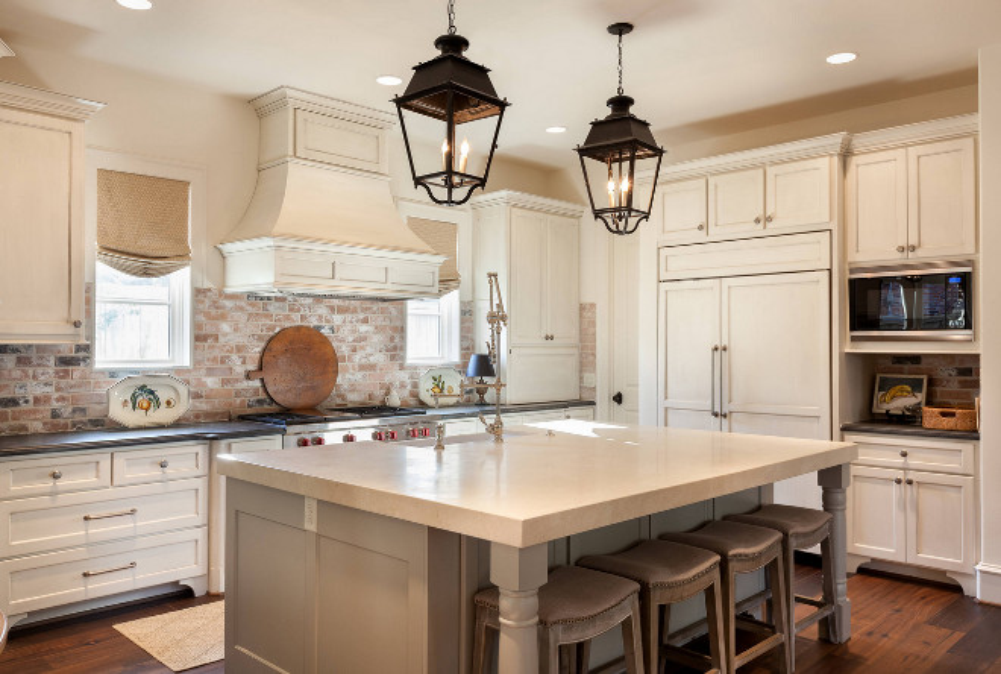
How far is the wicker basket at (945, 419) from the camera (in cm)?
455.5
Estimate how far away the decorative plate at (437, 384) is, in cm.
591.4
